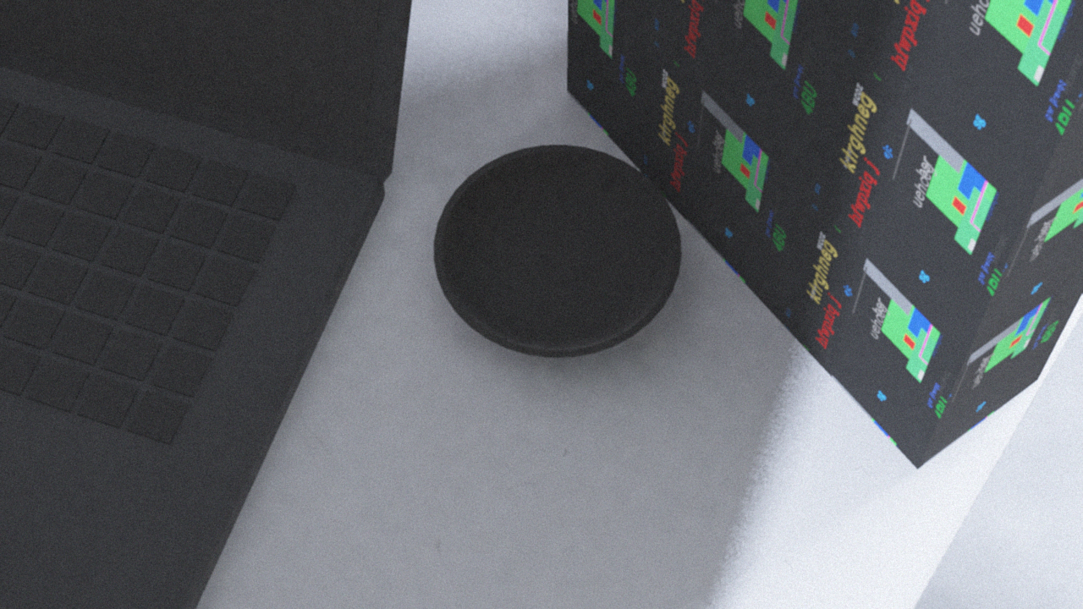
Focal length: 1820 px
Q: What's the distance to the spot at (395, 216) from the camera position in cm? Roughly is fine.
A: About 68 cm
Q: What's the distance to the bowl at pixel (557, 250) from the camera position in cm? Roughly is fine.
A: About 67 cm
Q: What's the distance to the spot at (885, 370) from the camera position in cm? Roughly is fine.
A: About 61 cm
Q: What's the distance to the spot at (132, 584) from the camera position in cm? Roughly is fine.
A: About 60 cm
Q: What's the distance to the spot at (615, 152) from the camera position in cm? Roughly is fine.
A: About 69 cm
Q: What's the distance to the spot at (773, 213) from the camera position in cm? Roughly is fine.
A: About 61 cm
